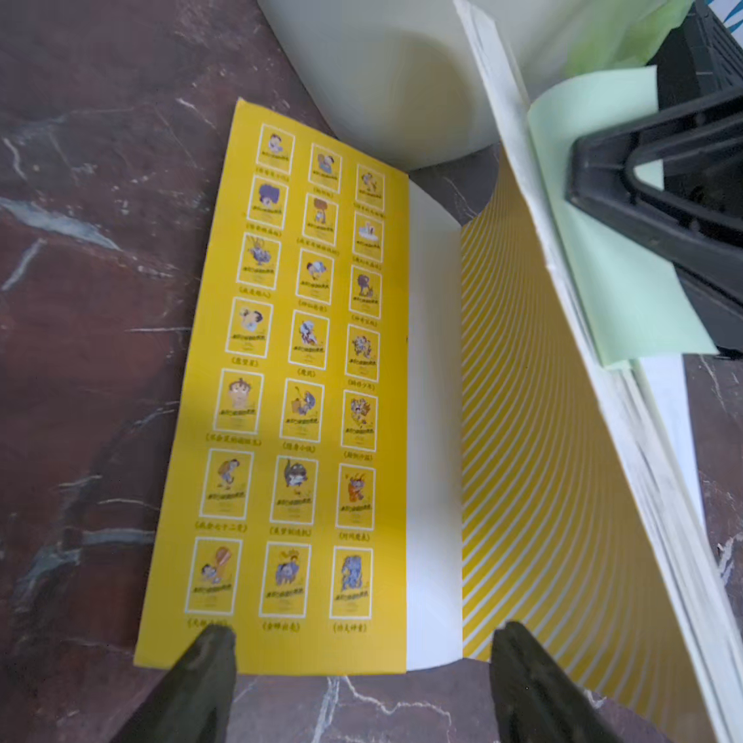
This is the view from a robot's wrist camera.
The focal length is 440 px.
Operator: Swinging the camera to the right, is the pale green sticky note lost from view earlier or later than the middle of the current shot?
Robot: later
Operator: If the robot turns its camera a little to the right, does the pale green sticky note move toward the middle of the view?
Robot: yes
